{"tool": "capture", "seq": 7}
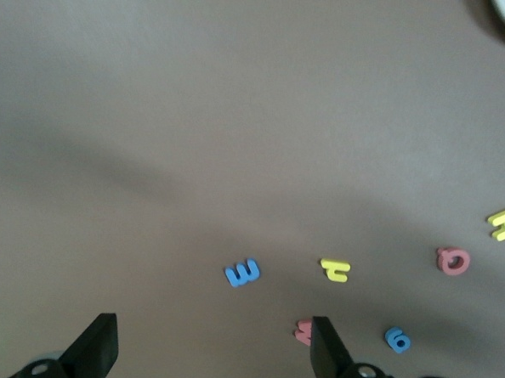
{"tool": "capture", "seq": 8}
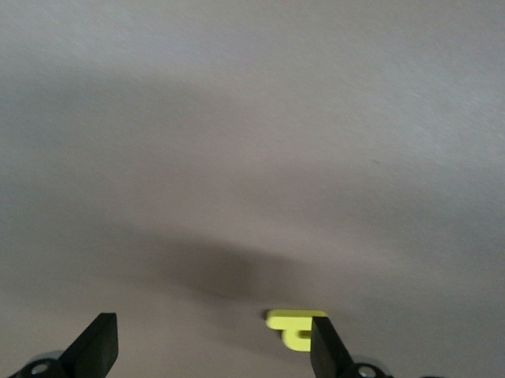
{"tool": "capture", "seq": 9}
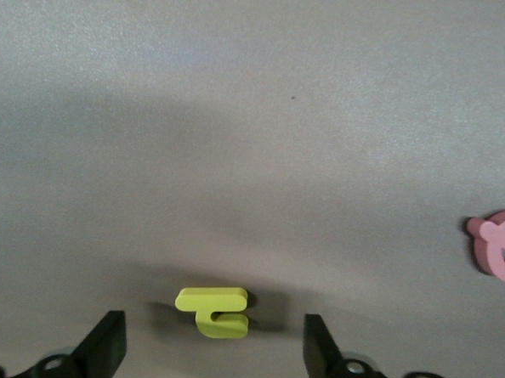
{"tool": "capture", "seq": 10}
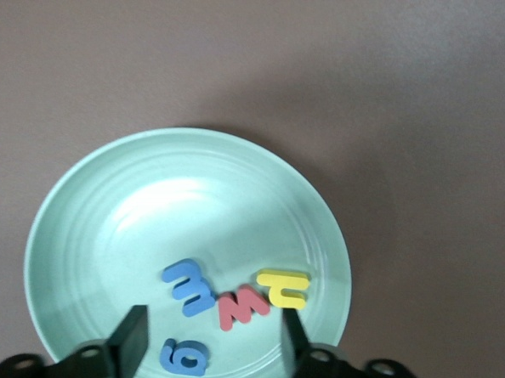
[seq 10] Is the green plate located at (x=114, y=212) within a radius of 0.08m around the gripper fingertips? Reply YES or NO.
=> NO.
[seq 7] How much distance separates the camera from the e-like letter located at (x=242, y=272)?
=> 0.386m.
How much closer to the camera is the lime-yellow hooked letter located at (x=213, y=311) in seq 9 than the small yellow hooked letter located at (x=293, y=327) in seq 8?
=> 0.033m.
